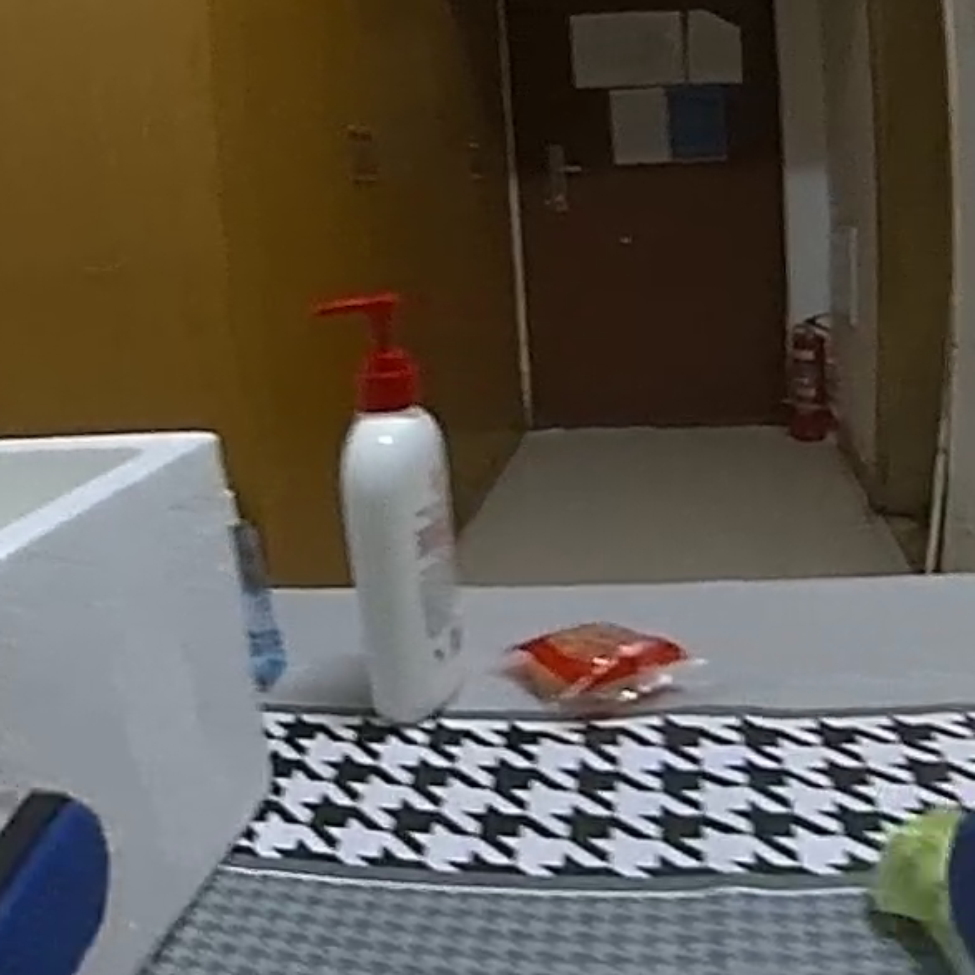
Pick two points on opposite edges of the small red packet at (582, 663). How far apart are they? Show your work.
Real span ~ 9.6 cm
Edge pixels: (505, 663), (693, 663)
Span in pixels = 693 - 505 = 188 px
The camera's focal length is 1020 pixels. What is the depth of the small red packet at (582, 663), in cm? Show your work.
Distance from the camera = focal length * real span / span in pixels = 1020 * 9.6 / 188 = 52.1 cm
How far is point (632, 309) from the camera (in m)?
3.925
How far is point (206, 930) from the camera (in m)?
0.339
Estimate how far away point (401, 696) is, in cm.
47.5
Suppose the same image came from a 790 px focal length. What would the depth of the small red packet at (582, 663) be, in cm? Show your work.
Distance from the camera = focal length * real span / span in pixels = 790 * 9.6 / 188 = 40.3 cm
